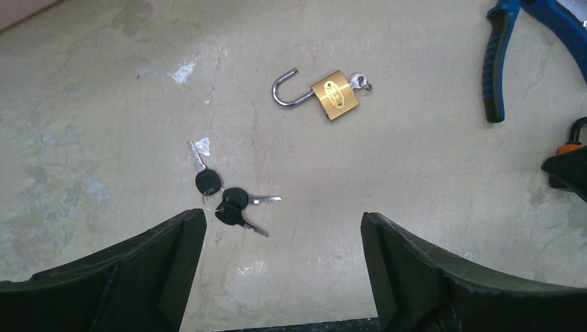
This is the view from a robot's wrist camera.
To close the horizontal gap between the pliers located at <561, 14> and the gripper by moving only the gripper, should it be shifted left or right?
right
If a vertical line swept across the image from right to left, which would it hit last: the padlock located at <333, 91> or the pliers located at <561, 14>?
the padlock
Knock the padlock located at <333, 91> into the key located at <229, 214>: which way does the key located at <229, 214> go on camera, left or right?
left
